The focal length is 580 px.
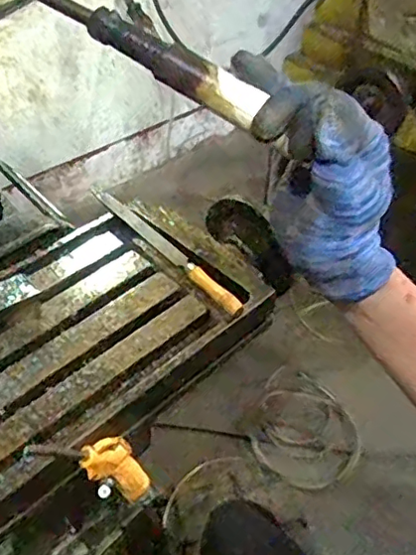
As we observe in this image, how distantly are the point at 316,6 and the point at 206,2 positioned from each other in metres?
0.665

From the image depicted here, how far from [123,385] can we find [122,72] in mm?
1564

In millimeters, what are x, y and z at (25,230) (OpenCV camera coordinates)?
(-220, -56, 681)

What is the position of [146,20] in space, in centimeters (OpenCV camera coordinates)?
(-19.2, -80.1, 175.3)

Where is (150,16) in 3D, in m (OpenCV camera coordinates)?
(-0.180, -0.816, 1.760)

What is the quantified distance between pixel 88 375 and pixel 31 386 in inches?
2.18

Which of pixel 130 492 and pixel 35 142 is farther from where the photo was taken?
pixel 35 142

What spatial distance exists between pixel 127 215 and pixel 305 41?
1.253 meters

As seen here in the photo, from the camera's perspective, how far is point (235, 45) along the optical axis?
7.963 ft

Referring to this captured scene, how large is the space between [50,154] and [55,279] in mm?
1411

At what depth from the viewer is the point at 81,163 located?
2.054 m

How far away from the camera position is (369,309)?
36.1 centimetres

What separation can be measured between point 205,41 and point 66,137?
77.6cm

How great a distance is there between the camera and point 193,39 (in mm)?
2230

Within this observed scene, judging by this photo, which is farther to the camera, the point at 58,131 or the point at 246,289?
the point at 58,131

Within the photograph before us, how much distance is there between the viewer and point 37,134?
185.9cm

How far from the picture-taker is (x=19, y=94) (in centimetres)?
171.9

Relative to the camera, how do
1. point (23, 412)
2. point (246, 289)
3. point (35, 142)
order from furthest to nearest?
point (35, 142) → point (246, 289) → point (23, 412)

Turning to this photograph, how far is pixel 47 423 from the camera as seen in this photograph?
526 millimetres

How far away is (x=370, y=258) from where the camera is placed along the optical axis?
339 mm

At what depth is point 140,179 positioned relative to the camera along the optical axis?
2.219m

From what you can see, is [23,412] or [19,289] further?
[19,289]

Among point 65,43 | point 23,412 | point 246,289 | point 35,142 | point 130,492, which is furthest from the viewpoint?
point 35,142
